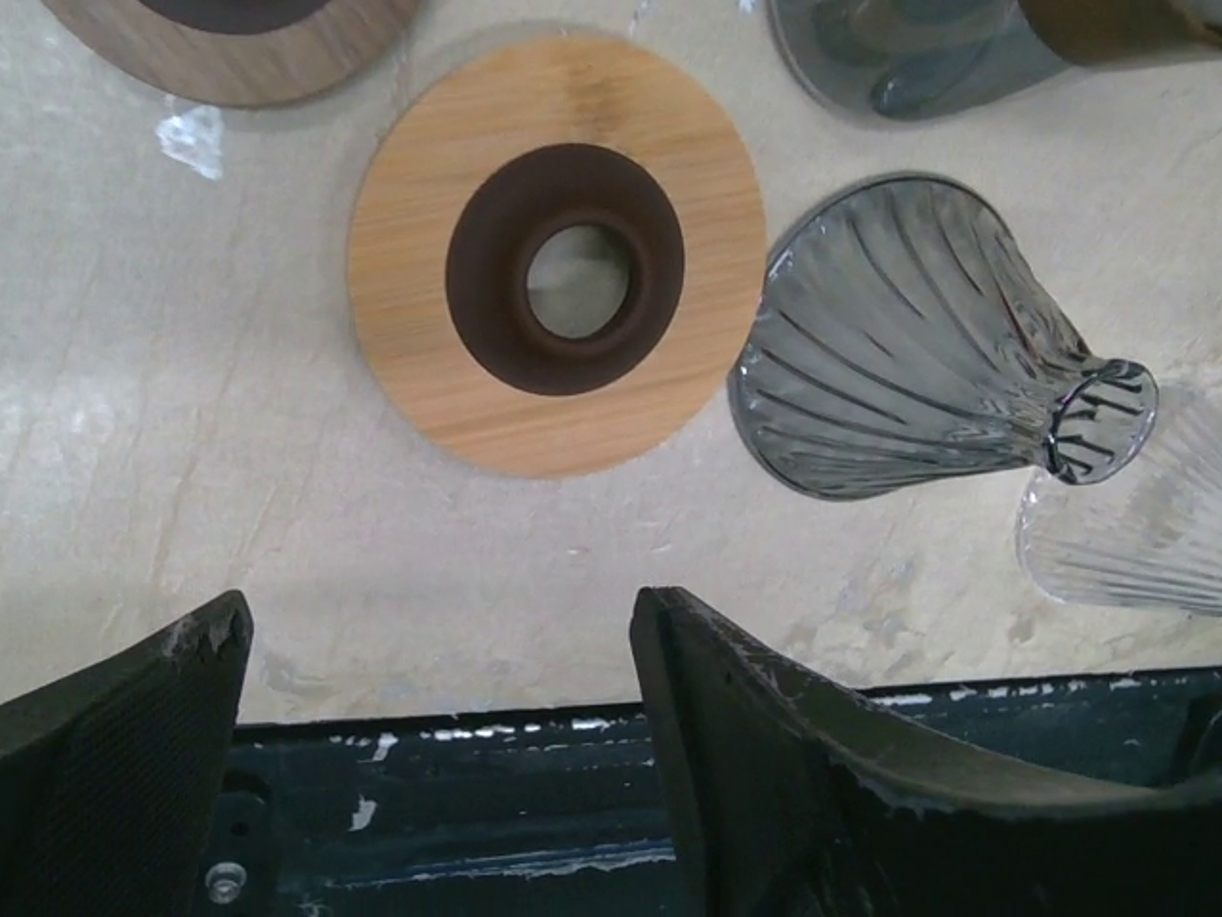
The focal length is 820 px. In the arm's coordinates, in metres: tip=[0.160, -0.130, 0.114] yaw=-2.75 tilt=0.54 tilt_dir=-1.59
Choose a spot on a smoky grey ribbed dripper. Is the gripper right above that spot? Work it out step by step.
Smoky grey ribbed dripper: at (902, 344)
Where the gripper would land: (391, 435)
Gap right in the picture ≈ 0.152 m
Gap up in the picture ≈ 0.027 m
Picture right, in the arm's axes = (cos(yaw), sin(yaw)) = (cos(-2.75), sin(-2.75)) = (-0.924, -0.382)
Picture up, in the arm's axes = (-sin(yaw), cos(yaw)) = (0.382, -0.924)
Move = gap right · picture right + gap up · picture up = 0.152 · (-0.924, -0.382) + 0.027 · (0.382, -0.924) = (-0.130, -0.083) m
New position = tip + move = (0.160, -0.130) + (-0.130, -0.083) = (0.030, -0.213) m
Length of the move = √((-0.130)² + (-0.083)²) = 0.154 m
Lined up (within 0.02 m)? 0.154 ≥ 0.02, so no
